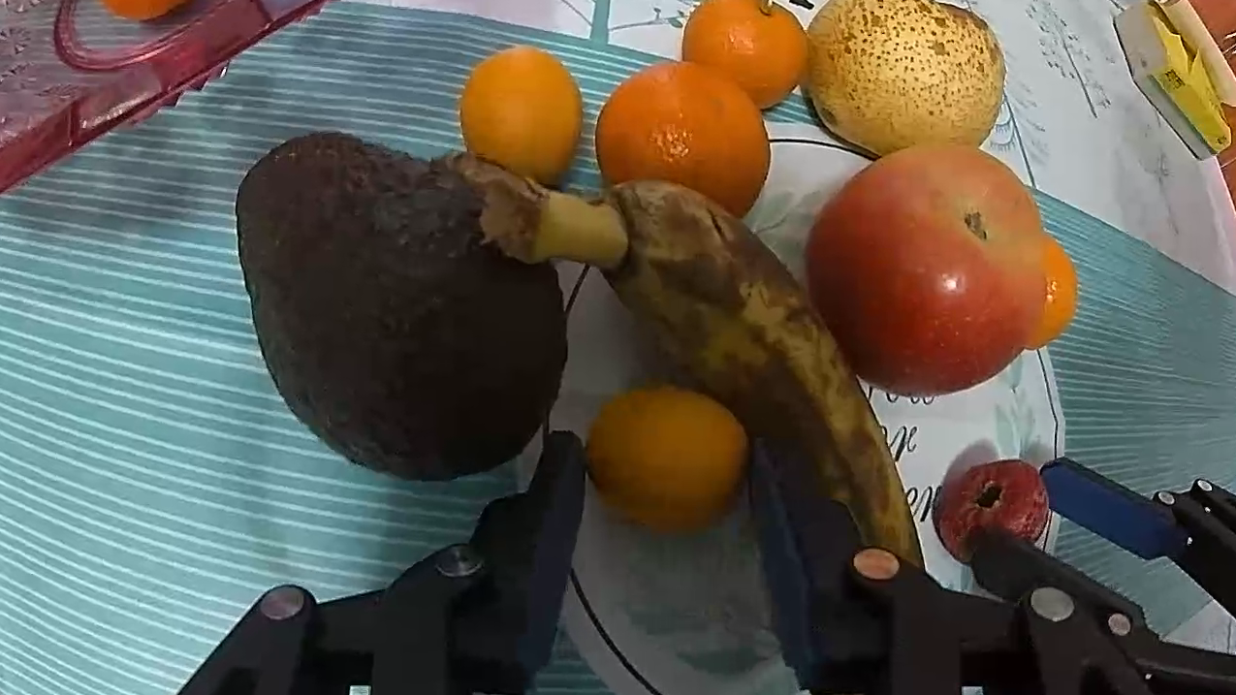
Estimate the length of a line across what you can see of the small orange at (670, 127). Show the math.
Physical size ≈ 4.2 cm
Opposite edges: (602, 110), (769, 152)
Size in pixels = sqrt((769 - 602)^2 + (152 - 110)^2) = 172 px
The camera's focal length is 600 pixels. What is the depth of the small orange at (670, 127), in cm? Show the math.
Distance from the camera = focal length * physical size / size in pixels = 600 * 4.2 / 172 = 14.7 cm
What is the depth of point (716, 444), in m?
0.12
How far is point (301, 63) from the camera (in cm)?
14.3
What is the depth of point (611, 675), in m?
0.12
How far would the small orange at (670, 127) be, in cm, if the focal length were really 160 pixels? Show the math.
Distance from the camera = focal length * physical size / size in pixels = 160 * 4.2 / 172 = 3.9 cm
